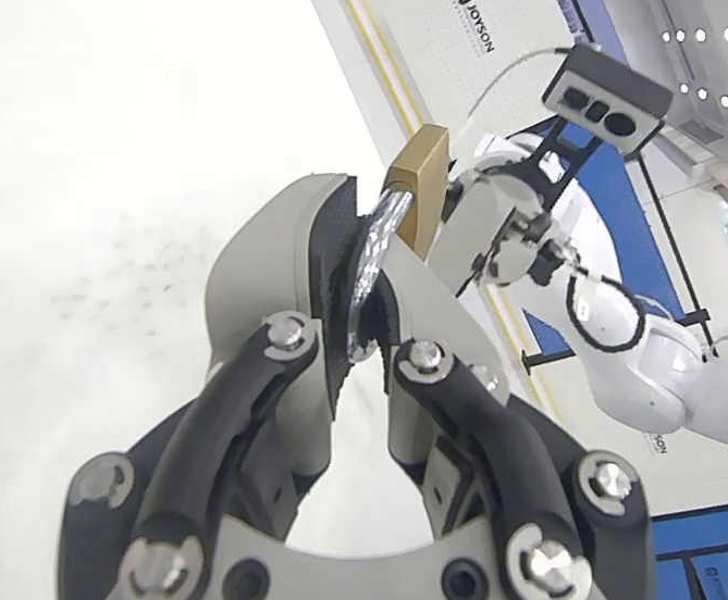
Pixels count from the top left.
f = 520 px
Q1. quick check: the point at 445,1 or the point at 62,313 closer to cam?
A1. the point at 62,313

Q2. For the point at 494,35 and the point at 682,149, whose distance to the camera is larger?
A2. the point at 682,149

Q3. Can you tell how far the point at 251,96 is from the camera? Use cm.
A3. 48 centimeters

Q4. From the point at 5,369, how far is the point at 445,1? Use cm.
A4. 303 centimeters

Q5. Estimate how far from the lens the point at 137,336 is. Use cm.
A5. 31 centimeters

